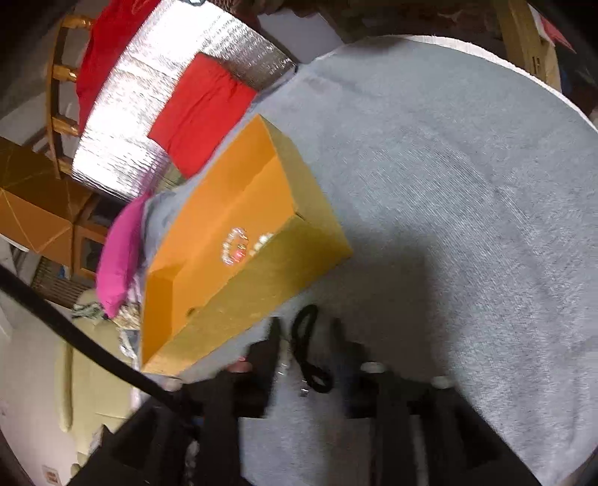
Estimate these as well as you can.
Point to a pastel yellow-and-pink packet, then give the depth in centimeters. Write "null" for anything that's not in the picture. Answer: null
How much distance separates the camera from the orange box seen at (269, 283)? Answer in a sentence. Write "null" for anything that's not in the picture. Answer: Measured from the camera, the orange box seen at (269, 283) is 15.7 cm away.
Check whether the distance from the camera to the spot at (323, 389) is below 29 cm. Yes or no? Answer: yes
